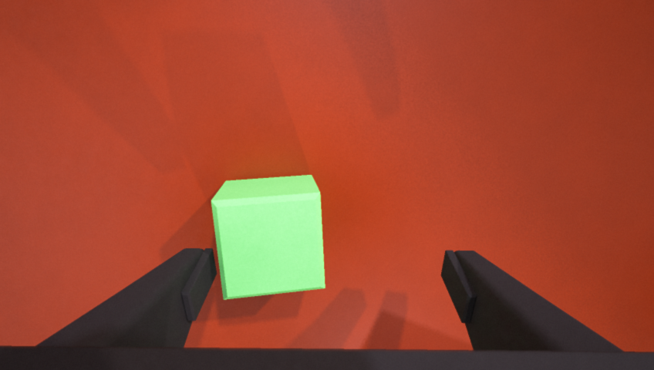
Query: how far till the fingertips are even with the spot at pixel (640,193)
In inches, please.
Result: around 1.7 inches
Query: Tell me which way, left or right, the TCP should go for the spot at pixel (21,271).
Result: left
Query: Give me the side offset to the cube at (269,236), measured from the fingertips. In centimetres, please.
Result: 1.5 centimetres left
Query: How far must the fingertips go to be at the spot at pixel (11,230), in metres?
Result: around 0.099 metres
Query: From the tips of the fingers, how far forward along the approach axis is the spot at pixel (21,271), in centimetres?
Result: around 0.7 centimetres
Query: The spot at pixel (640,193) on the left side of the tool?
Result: no
